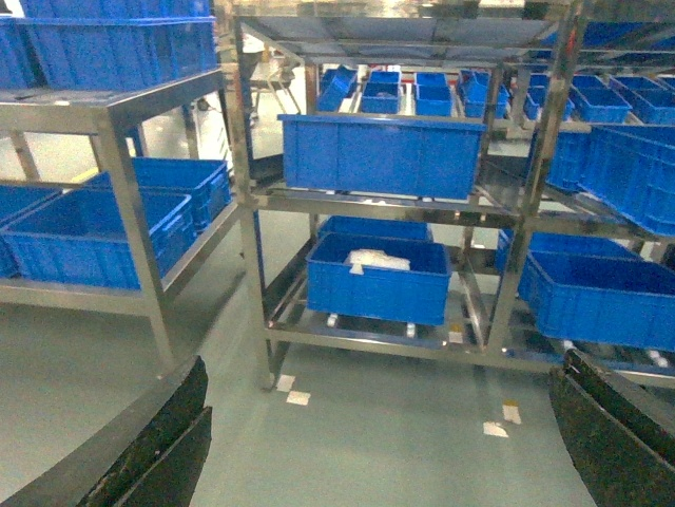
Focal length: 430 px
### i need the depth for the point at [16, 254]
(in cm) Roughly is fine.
Its depth is about 119 cm.

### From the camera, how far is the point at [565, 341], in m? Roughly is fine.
Approximately 1.24 m.

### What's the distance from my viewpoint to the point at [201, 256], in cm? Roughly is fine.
I'd say 140 cm.

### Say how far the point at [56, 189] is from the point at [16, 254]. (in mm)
About 355 mm.

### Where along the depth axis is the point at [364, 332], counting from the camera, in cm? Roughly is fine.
It's about 124 cm away.

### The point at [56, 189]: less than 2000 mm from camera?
Yes

